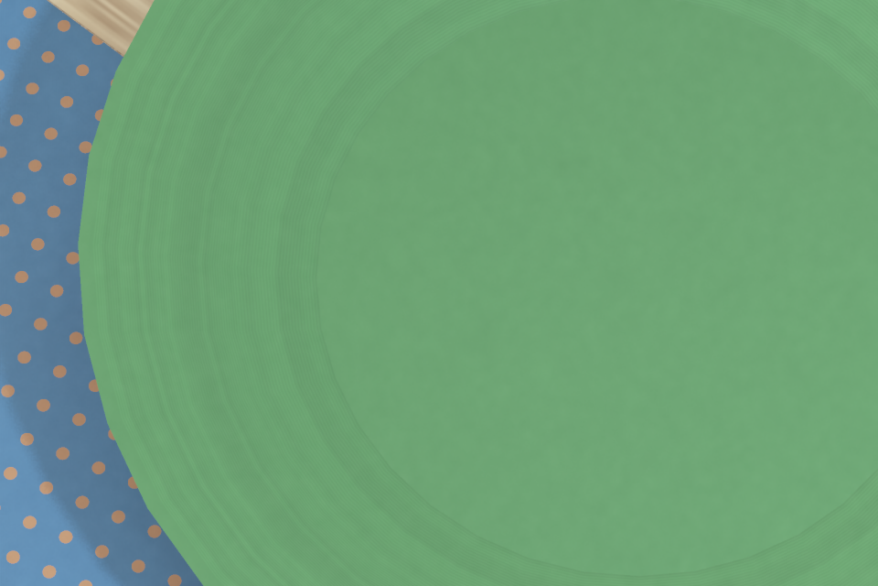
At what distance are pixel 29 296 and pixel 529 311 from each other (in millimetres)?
107

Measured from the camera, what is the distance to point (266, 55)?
0.835 metres

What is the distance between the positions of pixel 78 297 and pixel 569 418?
0.358 feet

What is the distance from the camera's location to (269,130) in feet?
2.729

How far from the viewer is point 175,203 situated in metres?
0.818

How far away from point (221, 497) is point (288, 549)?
17 mm

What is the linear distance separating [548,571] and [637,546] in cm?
2.0

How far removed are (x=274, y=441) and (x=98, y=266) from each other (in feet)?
0.170

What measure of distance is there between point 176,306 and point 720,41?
136 millimetres

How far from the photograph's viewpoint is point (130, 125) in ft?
2.686

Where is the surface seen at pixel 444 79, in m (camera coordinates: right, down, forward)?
(0.001, -0.047, 0.843)

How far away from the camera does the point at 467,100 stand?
0.842 metres

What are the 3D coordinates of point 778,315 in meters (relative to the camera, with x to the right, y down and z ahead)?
(0.073, 0.005, 0.824)

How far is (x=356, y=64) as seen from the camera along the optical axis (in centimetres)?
84.1

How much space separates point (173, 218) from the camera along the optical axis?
81.7cm

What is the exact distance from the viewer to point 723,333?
822 mm

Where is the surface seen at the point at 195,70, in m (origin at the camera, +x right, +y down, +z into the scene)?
(-0.052, -0.048, 0.828)

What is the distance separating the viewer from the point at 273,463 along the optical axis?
801 millimetres
